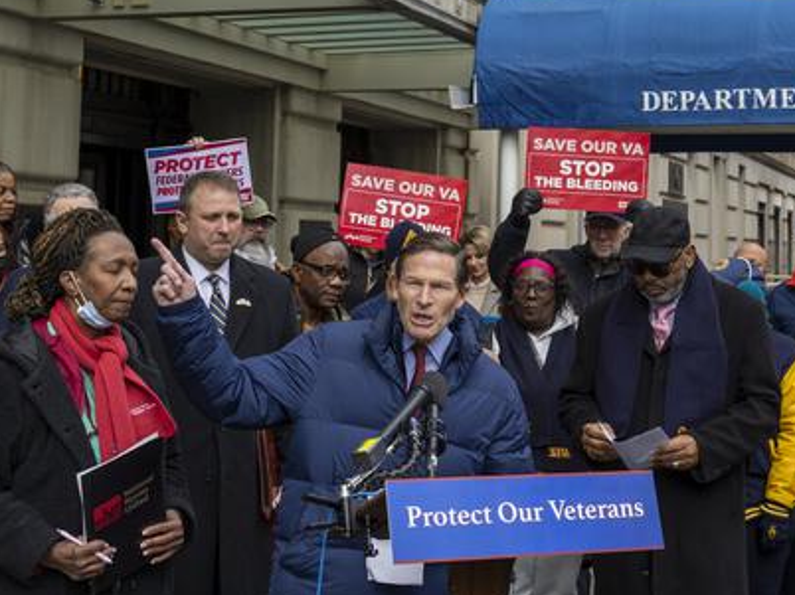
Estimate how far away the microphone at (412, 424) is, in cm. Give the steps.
Opposite edges: (424, 373), (424, 476)
Real size parallel to the image plane ≈ 26.0 cm
Size in pixels = 476 − 373 = 103 px
Focal length ≈ 1560 px
Depth = focal length × real size / size in pixels = 1560 × 26.0 / 103 = 393.8 cm
